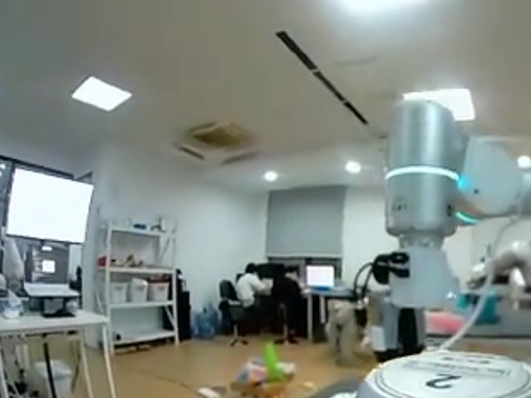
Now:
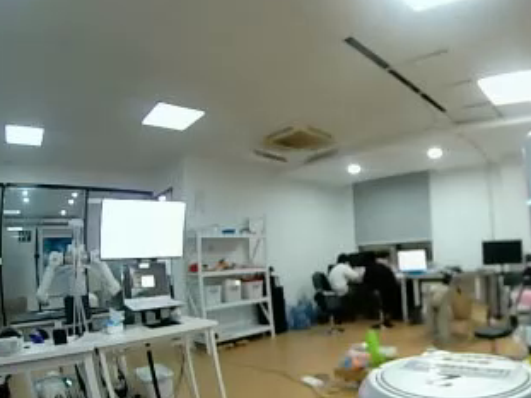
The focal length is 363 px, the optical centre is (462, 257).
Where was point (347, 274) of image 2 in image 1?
[254, 284]
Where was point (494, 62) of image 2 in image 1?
[422, 76]
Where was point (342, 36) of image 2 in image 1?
[275, 30]
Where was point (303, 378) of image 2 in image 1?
[200, 389]
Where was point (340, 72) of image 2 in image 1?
[268, 69]
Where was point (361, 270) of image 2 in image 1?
[268, 282]
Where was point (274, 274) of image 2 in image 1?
[181, 277]
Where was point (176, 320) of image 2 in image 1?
[71, 312]
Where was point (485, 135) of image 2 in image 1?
hidden
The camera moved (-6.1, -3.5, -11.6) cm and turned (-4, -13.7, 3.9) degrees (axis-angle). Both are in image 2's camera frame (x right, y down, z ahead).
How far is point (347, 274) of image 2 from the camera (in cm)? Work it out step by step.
Match in image 1: (254, 284)
Lens distortion: too large to triangulate
Depth ~ 540.6 cm
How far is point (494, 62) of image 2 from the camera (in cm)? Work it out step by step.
Match in image 1: (422, 76)
Lens distortion: too large to triangulate
Depth ~ 275.3 cm
